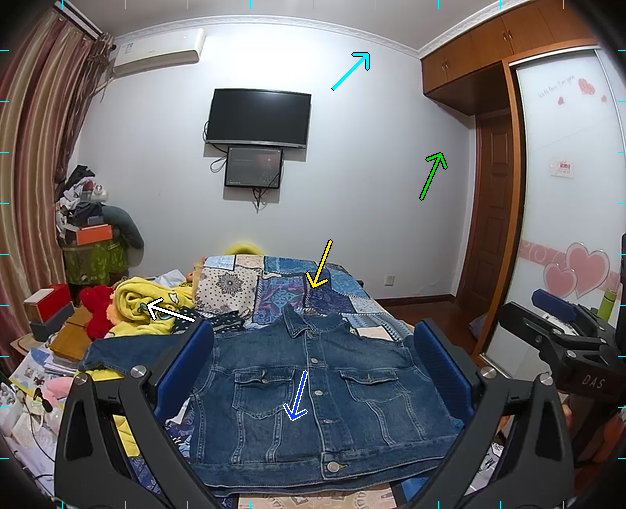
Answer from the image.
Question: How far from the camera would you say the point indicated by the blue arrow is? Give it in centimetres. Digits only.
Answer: 30.2

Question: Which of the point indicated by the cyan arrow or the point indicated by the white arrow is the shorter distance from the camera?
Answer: point indicated by the white arrow

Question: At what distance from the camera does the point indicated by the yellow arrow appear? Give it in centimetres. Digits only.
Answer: 89.3

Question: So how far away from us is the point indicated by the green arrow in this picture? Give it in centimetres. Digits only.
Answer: 183.2

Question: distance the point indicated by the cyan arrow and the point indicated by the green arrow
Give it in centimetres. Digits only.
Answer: 112.3

